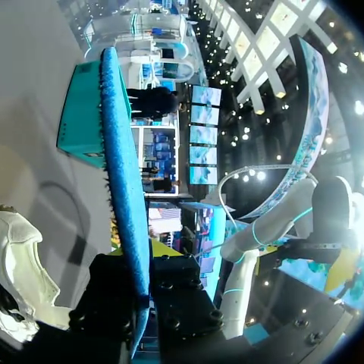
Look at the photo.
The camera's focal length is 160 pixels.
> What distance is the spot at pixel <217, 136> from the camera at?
Roughly 6625 millimeters.
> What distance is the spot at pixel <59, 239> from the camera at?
Roughly 321 millimeters.
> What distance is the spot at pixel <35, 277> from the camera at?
Roughly 130 millimeters.
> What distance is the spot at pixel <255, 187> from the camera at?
Roughly 5314 millimeters.
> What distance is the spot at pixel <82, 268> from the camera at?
Roughly 439 millimeters.
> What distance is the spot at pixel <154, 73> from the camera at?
Roughly 4993 millimeters.
